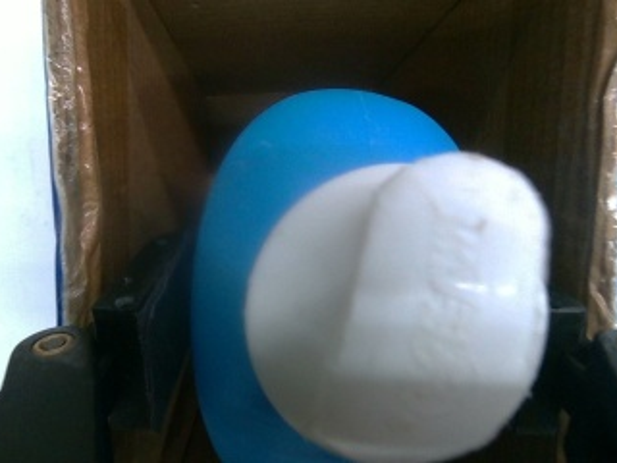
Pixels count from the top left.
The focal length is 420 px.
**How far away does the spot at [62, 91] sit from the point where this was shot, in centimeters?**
Approx. 6.8 cm.

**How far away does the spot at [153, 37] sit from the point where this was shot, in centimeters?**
Approx. 11.5 cm.

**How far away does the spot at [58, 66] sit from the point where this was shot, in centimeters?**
Approx. 6.7 cm.

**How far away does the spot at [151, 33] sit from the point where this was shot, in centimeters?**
Approx. 11.3 cm.

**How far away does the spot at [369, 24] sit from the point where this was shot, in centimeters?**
Approx. 13.9 cm.

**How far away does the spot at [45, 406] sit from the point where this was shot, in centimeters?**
Approx. 5.1 cm.

